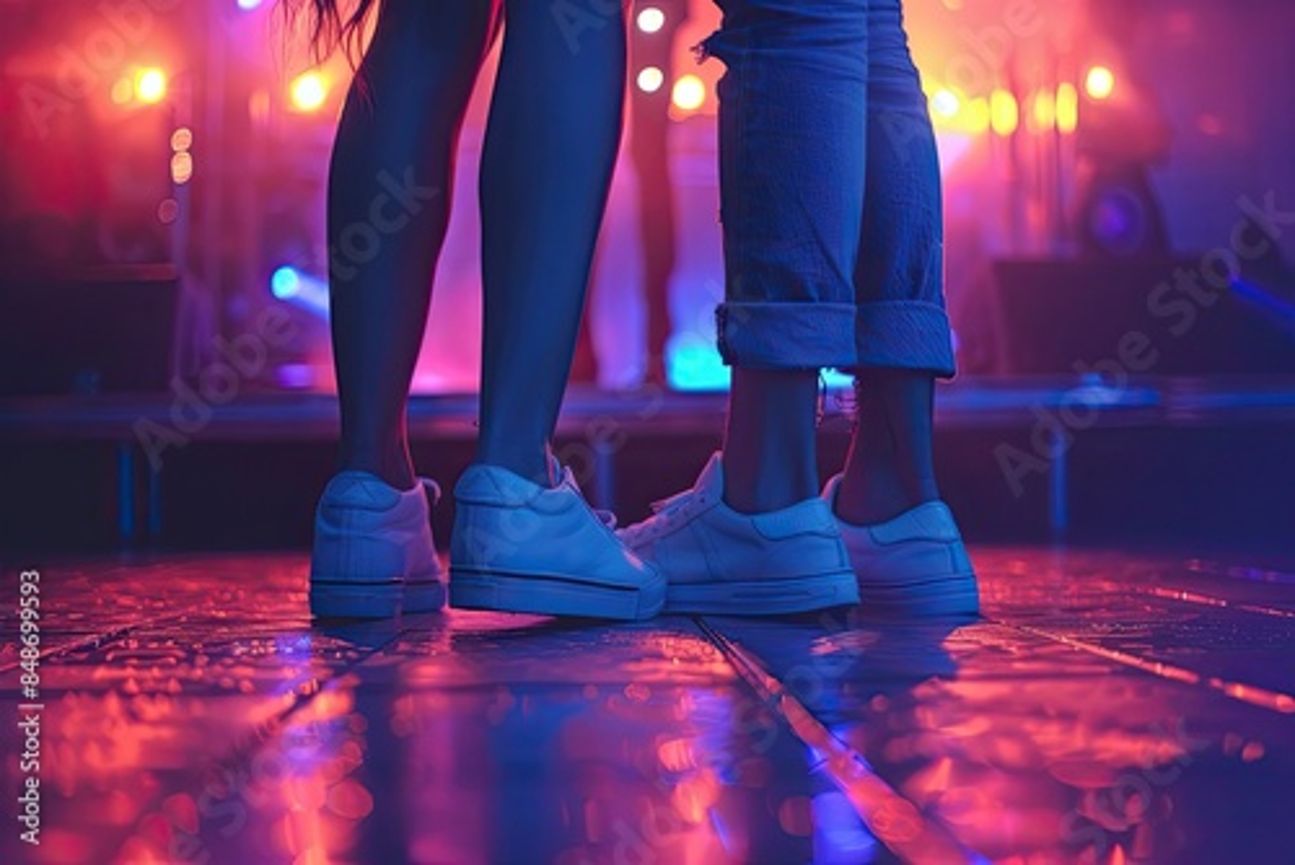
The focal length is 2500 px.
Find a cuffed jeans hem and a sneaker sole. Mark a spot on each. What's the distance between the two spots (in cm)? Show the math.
Cuffed jeans hem: at (786, 335), depth: about 243.4 cm
Sneaker sole: at (550, 596), depth: about 237.3 cm
Offset across the image: about 33.8 cm
Depth offset = 243.4 - 237.3 = 6.1 cm
Total distance = sqrt(offset across the image^2 + depth offset^2) = sqrt(33.8^2 + 6.1^2) = 34.3 cm
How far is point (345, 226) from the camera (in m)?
2.516
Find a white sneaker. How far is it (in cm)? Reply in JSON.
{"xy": [744, 555], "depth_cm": 250.9}
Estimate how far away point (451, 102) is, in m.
2.540
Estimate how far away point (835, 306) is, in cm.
245.1
